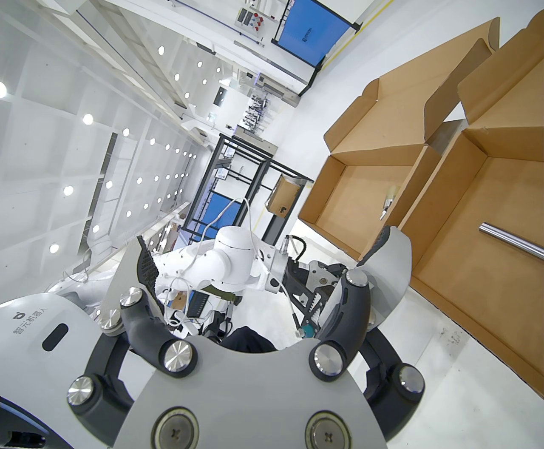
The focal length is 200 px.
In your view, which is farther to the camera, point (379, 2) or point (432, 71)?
point (379, 2)

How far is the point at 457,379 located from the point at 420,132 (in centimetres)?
34.5

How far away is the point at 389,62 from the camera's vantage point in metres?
1.638

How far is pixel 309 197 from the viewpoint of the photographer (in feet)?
2.000

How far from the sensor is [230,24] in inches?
129.55

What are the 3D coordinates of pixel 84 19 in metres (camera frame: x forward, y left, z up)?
(2.508, 2.397, 2.722)

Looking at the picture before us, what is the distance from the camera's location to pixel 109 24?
122.29 inches

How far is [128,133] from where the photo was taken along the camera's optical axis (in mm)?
4317

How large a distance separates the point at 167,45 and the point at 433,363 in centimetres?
585.3

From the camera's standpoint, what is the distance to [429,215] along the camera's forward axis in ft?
0.912

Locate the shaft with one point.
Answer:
[510,242]

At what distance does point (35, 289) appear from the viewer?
3327mm

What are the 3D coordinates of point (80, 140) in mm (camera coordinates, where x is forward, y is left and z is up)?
(3387, 3059, 1302)

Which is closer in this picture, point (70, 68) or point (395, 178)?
point (395, 178)

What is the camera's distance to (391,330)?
30.3 centimetres

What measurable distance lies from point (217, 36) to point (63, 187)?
3.698m

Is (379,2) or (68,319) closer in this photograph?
(68,319)

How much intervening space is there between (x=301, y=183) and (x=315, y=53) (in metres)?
3.371
